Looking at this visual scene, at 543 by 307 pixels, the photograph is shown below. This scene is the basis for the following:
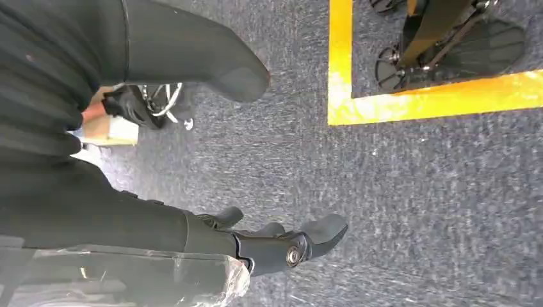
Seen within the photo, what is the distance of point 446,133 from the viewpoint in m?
0.495

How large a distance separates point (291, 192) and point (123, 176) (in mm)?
978

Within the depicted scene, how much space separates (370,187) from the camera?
1.903 ft

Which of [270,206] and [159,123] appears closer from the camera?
[270,206]

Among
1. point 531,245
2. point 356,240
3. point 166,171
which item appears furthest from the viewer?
point 166,171

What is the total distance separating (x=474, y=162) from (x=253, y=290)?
620 millimetres

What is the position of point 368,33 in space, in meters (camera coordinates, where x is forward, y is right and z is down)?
(0.596, 0.209, -0.264)

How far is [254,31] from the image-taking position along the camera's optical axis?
808 millimetres

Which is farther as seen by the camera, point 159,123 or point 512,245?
point 159,123

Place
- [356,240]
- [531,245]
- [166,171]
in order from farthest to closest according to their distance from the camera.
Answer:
1. [166,171]
2. [356,240]
3. [531,245]

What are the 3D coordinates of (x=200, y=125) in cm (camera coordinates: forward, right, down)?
(94.7, -24.4, -10.4)

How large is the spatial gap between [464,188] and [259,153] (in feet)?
1.580

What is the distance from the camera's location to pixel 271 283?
73.7 centimetres

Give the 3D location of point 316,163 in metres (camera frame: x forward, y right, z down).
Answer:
(0.664, 0.107, 0.019)

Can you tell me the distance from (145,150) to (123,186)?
271 millimetres

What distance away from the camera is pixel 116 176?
1.378 metres

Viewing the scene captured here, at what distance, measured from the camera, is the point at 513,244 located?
435mm

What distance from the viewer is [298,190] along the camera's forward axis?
695 millimetres

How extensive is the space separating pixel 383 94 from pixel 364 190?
0.667 ft

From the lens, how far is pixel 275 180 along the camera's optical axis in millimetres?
742

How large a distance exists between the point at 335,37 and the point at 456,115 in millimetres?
317

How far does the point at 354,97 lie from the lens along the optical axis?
0.610 meters

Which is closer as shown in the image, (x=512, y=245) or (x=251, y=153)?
(x=512, y=245)
